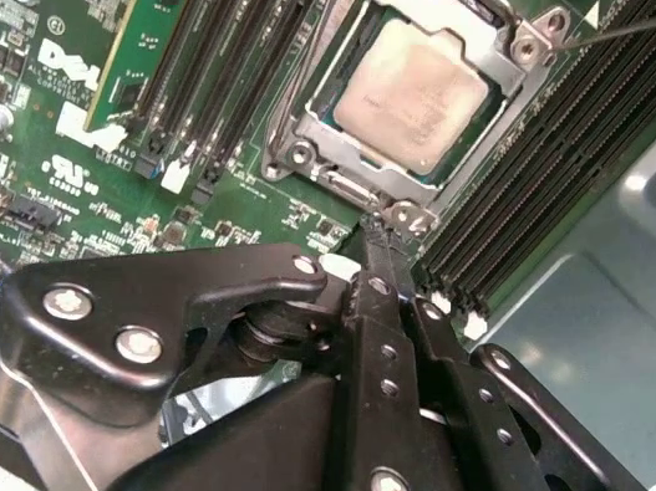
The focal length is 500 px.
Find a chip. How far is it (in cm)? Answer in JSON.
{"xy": [411, 97], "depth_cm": 16.7}
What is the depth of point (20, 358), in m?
0.07
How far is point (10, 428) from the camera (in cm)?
7.1
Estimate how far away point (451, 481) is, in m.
0.08
